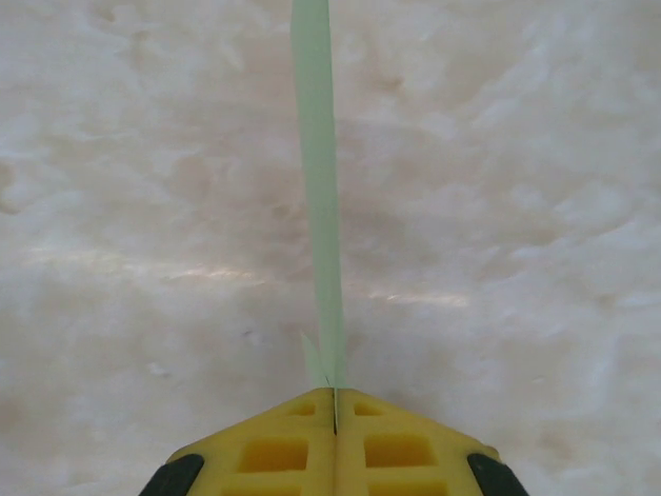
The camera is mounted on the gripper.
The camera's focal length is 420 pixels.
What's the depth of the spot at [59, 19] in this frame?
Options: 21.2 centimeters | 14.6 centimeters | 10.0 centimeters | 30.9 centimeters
21.2 centimeters
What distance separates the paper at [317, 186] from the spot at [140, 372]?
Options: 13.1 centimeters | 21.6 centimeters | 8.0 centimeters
13.1 centimeters
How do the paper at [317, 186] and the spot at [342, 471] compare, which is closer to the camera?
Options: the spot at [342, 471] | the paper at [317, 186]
the spot at [342, 471]
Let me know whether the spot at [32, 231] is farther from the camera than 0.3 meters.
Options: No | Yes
No
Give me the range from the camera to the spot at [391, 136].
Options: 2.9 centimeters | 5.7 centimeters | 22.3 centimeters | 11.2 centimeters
22.3 centimeters
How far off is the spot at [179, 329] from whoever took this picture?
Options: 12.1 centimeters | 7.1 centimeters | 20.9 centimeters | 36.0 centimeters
20.9 centimeters
